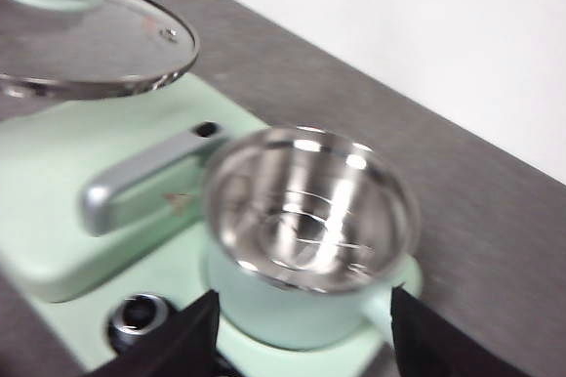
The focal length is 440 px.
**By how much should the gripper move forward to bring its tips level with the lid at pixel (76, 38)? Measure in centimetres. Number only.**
24.7

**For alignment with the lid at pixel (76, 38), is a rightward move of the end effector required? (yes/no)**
No.

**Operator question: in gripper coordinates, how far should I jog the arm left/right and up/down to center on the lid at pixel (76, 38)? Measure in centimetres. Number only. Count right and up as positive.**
(-17.0, 6.3)

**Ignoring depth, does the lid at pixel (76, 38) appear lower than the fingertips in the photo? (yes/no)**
No.

